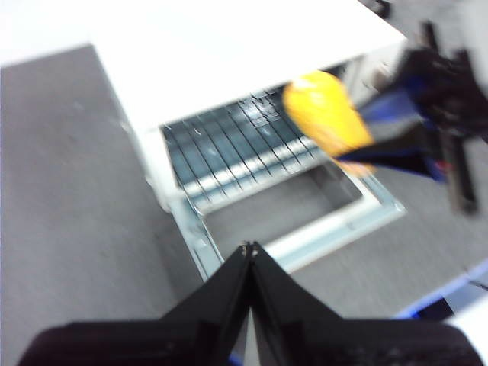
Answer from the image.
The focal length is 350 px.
### gripper has to go right for the corn at (328, 117)? Reply YES or NO.
YES.

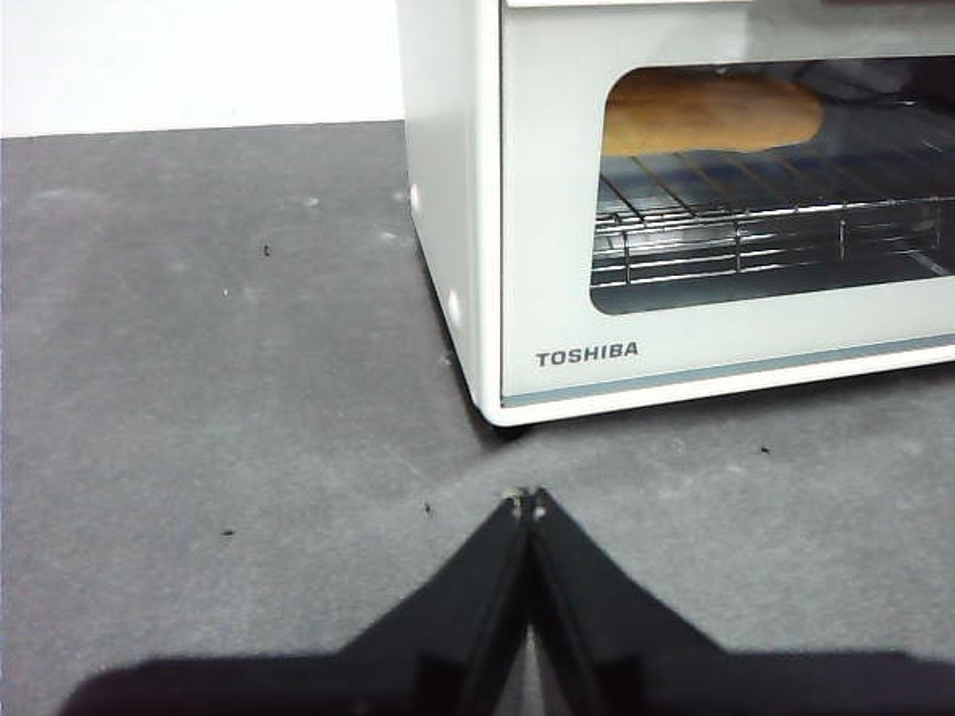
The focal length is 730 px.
### gripper has to go right for the oven at (644, 323)? Reply YES or NO.
YES.

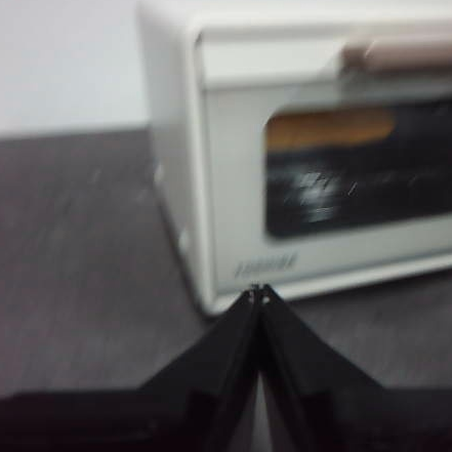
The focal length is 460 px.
### gripper has to go right for the corn at (330, 127)? Reply YES or NO.
YES.

